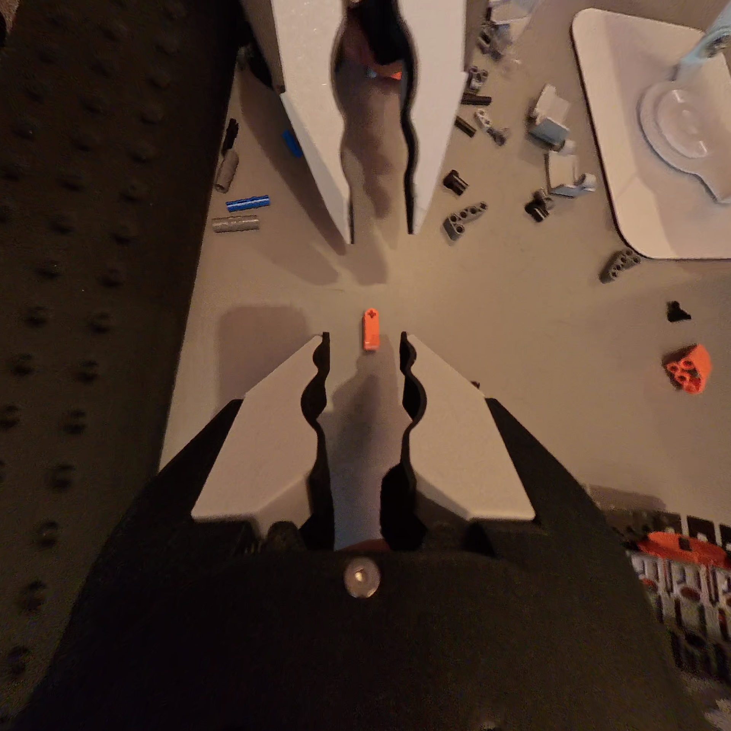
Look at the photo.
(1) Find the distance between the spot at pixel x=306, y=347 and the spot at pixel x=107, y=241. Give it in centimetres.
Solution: 11.2
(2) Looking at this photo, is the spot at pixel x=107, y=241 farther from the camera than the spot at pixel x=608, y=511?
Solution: no
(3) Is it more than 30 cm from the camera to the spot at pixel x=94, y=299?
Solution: no
